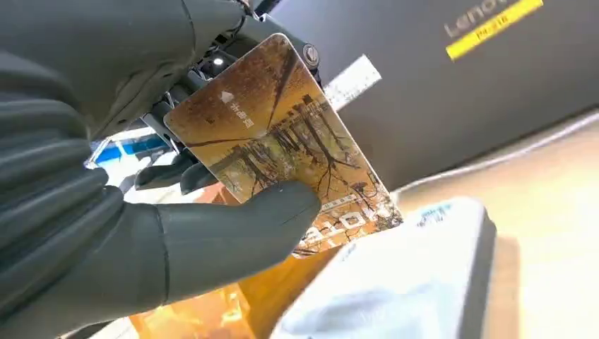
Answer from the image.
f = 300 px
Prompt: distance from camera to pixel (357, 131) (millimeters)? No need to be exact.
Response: approximately 332 millimeters

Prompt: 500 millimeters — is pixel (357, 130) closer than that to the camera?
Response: yep

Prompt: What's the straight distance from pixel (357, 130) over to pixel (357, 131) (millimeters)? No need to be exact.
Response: approximately 2 millimeters

